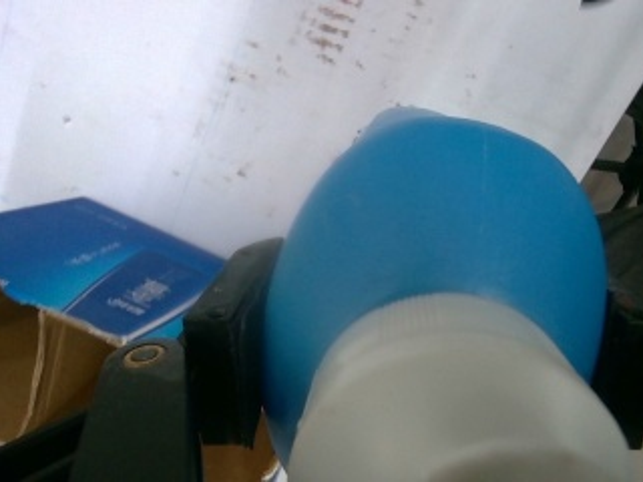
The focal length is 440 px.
What's the range from the camera to the spot at (x=242, y=29)? Report lengths in mm. Answer in JSON.

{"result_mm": 351}

The box @ (x=65, y=292) vs the spot at (x=515, y=49): is the first one farther from the camera? Answer in JSON.

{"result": false}

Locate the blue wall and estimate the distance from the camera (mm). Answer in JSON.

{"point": null, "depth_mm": null}

Let me know the depth of the white cap @ (x=447, y=402). Report lengths in mm. Answer in JSON.

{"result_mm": 48}

what is distance of the blue bottle @ (x=437, y=262) to the camera
Report lengths in mm. Answer in JSON.

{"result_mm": 71}

